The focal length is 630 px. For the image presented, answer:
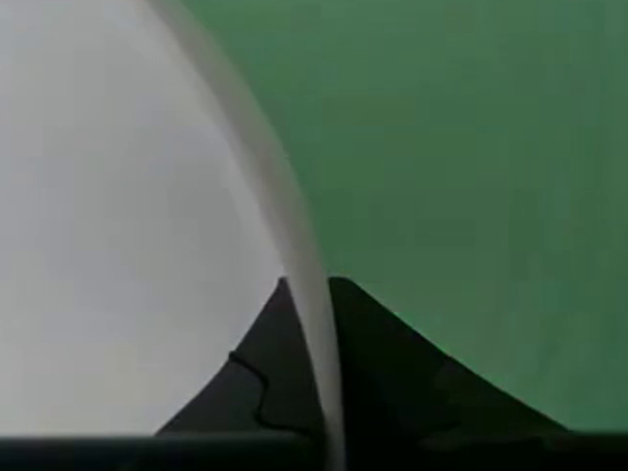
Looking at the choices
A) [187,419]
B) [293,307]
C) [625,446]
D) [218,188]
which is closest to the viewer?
[625,446]

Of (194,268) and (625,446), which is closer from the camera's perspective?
(625,446)

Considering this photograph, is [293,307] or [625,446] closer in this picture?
[625,446]

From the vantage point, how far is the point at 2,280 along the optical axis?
12.5cm

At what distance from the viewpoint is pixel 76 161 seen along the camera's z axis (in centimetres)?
11.7

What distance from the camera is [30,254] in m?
0.12

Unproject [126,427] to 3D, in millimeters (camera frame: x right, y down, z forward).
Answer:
(-38, 39, 126)

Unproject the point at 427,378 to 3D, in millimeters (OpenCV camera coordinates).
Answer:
(12, 16, 71)

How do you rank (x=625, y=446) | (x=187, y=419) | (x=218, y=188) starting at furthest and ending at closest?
(x=218, y=188) > (x=187, y=419) > (x=625, y=446)

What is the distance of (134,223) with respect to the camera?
118 millimetres

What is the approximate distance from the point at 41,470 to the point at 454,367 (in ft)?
0.17

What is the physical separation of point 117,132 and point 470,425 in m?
0.08

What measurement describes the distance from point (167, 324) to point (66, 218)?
0.094ft

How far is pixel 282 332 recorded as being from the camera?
0.08 meters

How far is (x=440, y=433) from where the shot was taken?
6.0 centimetres

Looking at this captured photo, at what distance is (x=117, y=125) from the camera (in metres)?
0.11

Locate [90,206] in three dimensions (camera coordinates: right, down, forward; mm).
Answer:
(-43, -6, 118)

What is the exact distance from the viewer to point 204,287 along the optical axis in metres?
0.12

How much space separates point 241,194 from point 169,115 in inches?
0.78

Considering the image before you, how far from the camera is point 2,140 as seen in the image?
4.63 inches

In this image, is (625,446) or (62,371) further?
(62,371)

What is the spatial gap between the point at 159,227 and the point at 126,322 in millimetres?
21
